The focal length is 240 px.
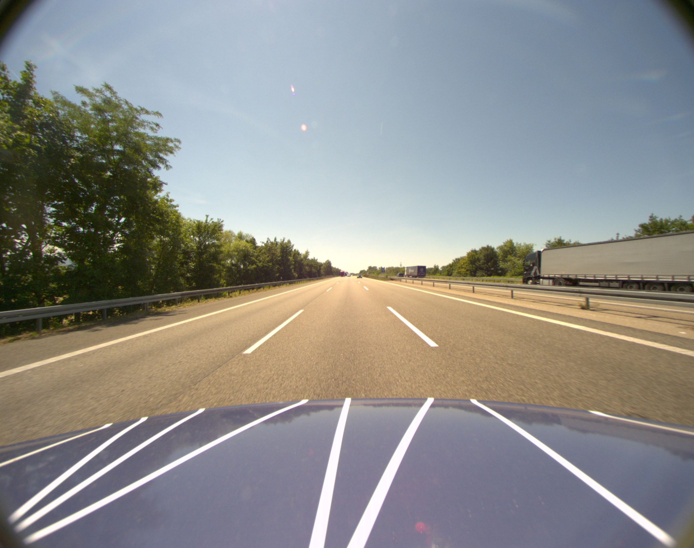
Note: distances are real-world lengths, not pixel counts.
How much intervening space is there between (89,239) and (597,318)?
2095 centimetres

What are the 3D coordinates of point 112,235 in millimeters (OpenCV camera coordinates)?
(-12942, -2259, 13365)

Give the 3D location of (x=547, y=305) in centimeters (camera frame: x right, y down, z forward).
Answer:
(841, 122, 1028)

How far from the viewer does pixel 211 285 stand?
22.0 meters

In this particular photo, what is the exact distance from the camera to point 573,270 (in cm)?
2166

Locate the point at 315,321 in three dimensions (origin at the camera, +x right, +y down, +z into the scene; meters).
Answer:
(-1.17, 1.59, 8.65)

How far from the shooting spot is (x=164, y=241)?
61.7 ft

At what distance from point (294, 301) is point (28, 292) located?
36.5ft

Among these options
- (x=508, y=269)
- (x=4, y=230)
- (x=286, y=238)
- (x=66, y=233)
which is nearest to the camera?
(x=4, y=230)

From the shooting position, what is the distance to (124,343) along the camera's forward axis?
21.1ft

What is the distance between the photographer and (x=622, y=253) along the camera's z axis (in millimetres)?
17891

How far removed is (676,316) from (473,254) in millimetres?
56130

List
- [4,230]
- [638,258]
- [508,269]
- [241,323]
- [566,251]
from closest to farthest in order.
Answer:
[241,323] → [4,230] → [638,258] → [566,251] → [508,269]

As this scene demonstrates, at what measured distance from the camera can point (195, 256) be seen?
922 inches

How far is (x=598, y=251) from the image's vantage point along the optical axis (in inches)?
775

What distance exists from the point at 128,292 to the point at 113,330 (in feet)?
27.6

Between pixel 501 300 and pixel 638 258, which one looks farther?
pixel 638 258

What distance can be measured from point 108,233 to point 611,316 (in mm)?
21768

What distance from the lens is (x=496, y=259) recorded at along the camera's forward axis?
5447 cm

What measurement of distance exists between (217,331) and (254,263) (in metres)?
30.7

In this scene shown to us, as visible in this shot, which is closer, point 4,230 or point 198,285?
point 4,230

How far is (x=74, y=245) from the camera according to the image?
11.7m

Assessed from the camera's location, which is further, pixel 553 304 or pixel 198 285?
pixel 198 285
